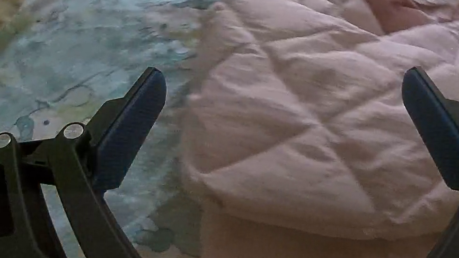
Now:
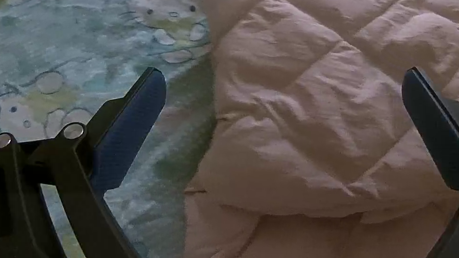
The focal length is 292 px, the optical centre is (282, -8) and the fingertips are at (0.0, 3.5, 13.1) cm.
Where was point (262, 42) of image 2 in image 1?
[261, 41]
